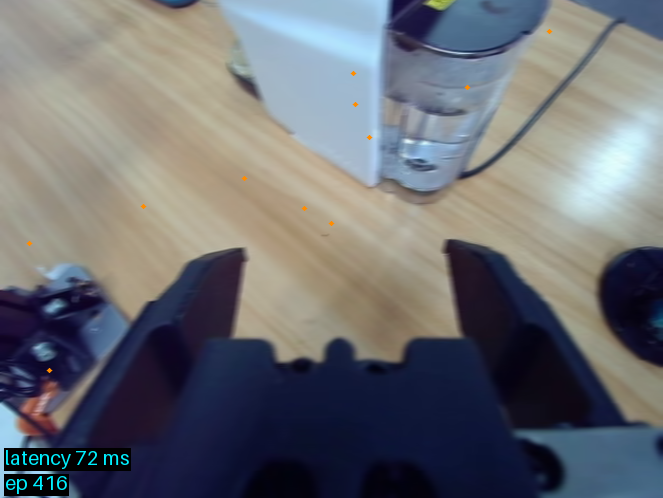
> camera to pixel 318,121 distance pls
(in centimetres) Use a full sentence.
The range from the camera to pixel 318,121 is 32.0 centimeters.
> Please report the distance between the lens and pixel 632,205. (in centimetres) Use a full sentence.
From where the picture was taken, pixel 632,205 is about 30.7 centimeters away.
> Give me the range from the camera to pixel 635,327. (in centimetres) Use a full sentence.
From the viewpoint of this photo, pixel 635,327 is 25.4 centimeters away.
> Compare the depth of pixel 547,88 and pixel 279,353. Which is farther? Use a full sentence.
Of pixel 547,88 and pixel 279,353, the camera is farther from pixel 547,88.
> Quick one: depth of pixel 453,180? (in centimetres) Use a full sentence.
The distance between the camera and pixel 453,180 comes out to 31.4 centimeters.
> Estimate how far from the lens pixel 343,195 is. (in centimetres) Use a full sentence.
The z-distance from the camera to pixel 343,195 is 34.7 centimeters.
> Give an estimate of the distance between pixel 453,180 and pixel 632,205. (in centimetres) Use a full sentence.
The vector from pixel 453,180 to pixel 632,205 has a length of 18.4 centimeters.
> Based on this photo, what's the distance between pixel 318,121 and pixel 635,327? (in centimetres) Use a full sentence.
The segment joining pixel 318,121 and pixel 635,327 has a length of 34.1 centimeters.
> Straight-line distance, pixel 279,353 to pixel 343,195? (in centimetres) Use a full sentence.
Going straight from pixel 279,353 to pixel 343,195 covers 17.8 centimeters.
